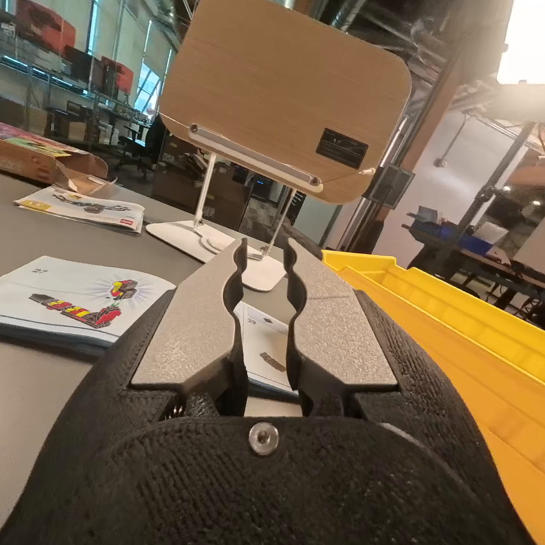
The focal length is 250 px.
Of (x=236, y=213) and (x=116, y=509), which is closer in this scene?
(x=116, y=509)

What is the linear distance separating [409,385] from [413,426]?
0.033ft

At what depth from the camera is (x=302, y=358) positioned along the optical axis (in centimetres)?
7.2

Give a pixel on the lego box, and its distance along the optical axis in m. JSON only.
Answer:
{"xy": [14, 151], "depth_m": 0.351}

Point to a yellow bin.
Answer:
(453, 320)

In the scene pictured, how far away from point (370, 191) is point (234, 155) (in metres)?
2.04

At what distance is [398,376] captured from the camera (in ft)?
0.22

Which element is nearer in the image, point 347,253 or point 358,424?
point 358,424

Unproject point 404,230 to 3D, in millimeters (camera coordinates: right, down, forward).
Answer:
(2387, -771, 4616)

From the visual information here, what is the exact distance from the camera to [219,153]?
1.199 feet

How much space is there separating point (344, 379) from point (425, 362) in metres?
0.02

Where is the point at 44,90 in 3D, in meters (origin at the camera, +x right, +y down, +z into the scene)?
(-3.056, -2.439, 3.191)

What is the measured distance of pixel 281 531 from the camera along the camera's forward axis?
41mm

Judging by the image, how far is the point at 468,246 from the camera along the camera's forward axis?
1872 mm

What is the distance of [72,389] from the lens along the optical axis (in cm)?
14.8

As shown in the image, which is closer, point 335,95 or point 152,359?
point 152,359

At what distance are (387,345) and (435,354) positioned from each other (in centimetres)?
16.8

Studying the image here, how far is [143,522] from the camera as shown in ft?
0.14

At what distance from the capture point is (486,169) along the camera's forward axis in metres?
4.54
